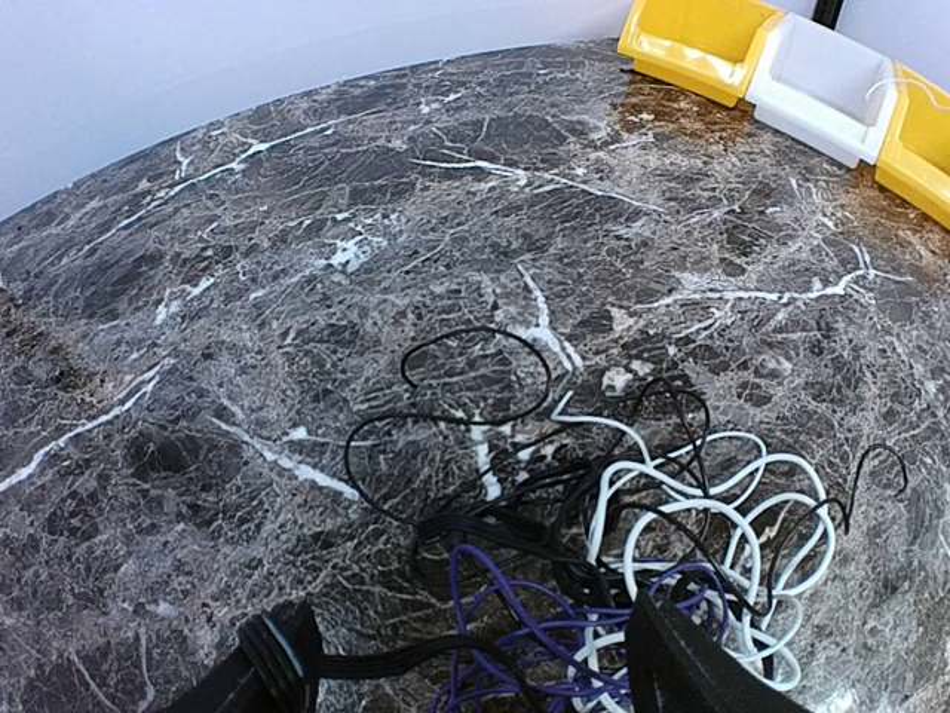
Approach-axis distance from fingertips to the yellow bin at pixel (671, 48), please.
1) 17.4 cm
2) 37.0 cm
2
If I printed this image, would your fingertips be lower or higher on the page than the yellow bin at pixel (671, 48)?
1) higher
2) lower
2
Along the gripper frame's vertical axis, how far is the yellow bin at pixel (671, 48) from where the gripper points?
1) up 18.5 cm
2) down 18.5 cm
1
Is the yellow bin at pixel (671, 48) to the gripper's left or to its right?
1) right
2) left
1
